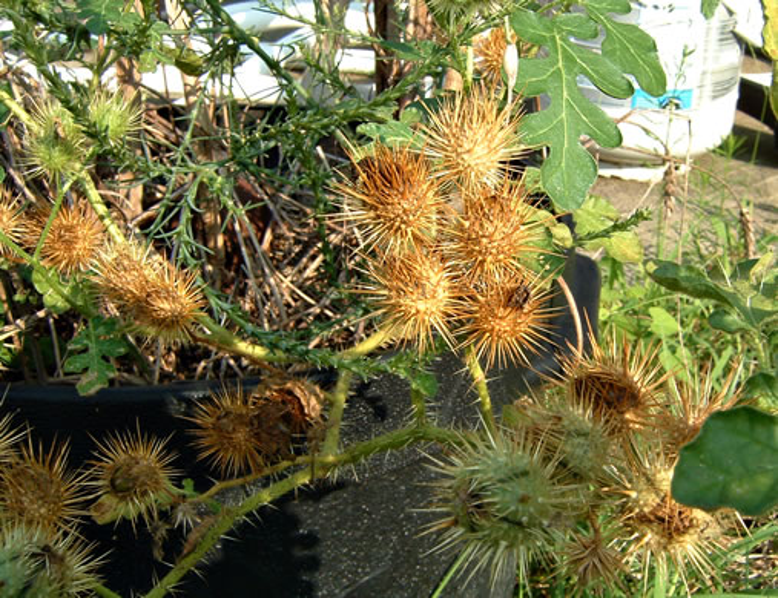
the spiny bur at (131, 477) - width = 24 millimetres
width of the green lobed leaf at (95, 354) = 14 millimetres
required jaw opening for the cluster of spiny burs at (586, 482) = 73 millimetres
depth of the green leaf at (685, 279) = 302 millimetres
